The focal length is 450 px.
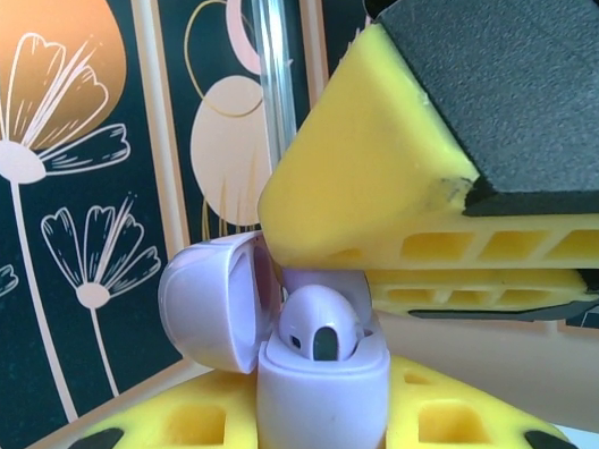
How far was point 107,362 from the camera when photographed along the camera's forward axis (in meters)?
0.559

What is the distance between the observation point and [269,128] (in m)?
0.813

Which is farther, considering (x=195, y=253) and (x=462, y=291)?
(x=462, y=291)

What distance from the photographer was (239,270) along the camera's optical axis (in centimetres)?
7.8

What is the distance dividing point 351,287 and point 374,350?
1.3cm

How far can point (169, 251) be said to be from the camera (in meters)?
0.637

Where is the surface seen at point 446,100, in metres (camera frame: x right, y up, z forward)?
(0.020, 0.017, 0.061)

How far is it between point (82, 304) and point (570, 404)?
677mm

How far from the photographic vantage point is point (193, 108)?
67.1 centimetres

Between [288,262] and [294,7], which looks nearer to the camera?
[288,262]

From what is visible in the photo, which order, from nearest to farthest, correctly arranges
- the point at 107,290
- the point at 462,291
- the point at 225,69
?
the point at 462,291 → the point at 107,290 → the point at 225,69

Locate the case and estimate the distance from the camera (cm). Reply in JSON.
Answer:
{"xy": [325, 418], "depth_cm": 6.1}

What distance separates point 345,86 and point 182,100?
627 millimetres

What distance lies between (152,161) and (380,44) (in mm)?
586

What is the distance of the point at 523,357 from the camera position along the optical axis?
2.178 ft

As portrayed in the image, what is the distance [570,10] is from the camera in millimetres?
64

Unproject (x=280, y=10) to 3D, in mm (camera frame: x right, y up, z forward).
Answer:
(-32, 373, 775)

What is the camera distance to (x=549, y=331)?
0.639 meters
